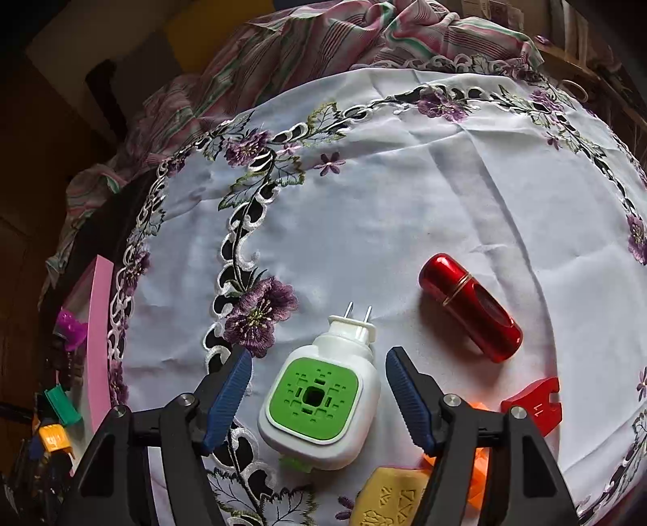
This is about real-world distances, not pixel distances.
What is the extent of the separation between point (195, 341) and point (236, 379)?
11.0 cm

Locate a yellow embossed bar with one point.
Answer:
(388, 502)

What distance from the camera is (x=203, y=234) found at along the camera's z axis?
0.23m

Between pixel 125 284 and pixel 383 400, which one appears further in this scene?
pixel 125 284

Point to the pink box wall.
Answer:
(99, 344)

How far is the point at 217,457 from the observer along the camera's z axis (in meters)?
0.14

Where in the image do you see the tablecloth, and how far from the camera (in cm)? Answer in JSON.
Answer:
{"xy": [404, 182], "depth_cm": 18.2}

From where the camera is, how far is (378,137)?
0.680ft

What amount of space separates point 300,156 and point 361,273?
0.469ft

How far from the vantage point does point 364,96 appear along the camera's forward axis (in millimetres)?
242

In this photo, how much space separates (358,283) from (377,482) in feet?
0.40

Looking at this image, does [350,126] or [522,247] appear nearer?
[522,247]

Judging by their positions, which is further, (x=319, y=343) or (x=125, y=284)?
(x=125, y=284)

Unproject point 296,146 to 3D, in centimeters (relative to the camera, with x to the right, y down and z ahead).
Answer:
(-2.3, -14.7, 23.9)

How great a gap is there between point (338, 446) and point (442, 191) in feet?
0.60

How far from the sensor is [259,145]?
0.852 ft

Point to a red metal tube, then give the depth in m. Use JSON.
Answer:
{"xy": [469, 308], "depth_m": 0.116}

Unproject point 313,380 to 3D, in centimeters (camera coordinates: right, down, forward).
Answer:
(-0.2, 4.3, 10.3)

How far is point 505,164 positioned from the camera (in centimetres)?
15.6

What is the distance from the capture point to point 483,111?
7.33 inches

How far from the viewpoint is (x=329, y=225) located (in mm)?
187
